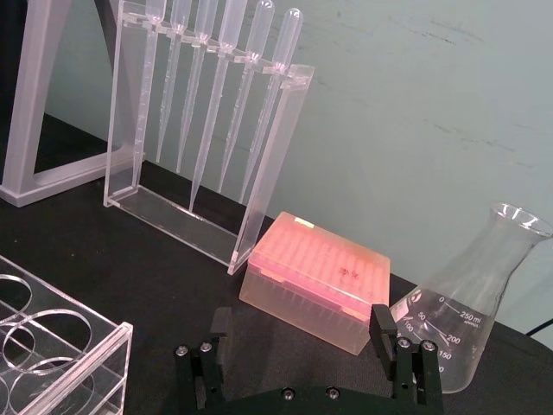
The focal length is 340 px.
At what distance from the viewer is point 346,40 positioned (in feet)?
1.88

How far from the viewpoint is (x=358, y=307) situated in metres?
0.26

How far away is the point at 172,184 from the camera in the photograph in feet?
1.38

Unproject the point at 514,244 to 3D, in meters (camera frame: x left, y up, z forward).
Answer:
(-0.160, -0.024, 0.226)

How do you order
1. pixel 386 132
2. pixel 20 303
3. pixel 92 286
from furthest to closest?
1. pixel 386 132
2. pixel 92 286
3. pixel 20 303

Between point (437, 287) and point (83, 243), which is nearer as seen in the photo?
point (437, 287)

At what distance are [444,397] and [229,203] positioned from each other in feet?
0.96

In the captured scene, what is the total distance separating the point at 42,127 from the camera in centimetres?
46.0

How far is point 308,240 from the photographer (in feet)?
1.00

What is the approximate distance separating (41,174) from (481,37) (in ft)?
2.02

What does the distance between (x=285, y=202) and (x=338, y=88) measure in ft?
0.84

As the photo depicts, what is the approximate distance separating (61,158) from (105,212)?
12.4 centimetres

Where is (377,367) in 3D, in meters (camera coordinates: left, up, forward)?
(-0.082, -0.129, 0.272)

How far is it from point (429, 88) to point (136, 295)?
0.54m

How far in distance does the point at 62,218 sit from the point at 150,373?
0.18 m

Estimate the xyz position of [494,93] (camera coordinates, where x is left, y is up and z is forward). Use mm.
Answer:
(-347, 181, 534)

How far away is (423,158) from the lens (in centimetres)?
60.8

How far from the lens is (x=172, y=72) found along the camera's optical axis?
11.36 inches

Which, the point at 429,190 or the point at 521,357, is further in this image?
the point at 429,190

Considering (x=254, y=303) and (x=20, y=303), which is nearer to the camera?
(x=20, y=303)

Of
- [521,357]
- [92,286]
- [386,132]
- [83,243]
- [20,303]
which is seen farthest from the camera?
[386,132]

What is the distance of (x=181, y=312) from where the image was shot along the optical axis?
265 mm

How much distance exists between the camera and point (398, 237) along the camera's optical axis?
68.4cm
